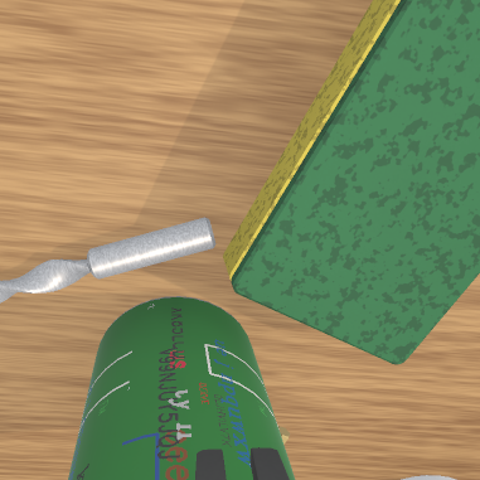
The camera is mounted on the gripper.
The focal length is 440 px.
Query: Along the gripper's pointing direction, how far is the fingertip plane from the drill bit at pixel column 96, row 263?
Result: 0.082 m in the pointing direction.
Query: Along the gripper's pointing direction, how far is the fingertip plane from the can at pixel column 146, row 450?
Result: 0.015 m in the pointing direction.
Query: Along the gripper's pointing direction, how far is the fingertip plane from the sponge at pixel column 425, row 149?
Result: 0.068 m in the pointing direction.
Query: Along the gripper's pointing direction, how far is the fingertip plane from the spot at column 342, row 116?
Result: 0.067 m in the pointing direction.
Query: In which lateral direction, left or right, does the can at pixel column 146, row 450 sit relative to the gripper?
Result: Pretty sure it's left.
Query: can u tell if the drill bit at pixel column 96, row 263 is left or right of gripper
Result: Looks like left.
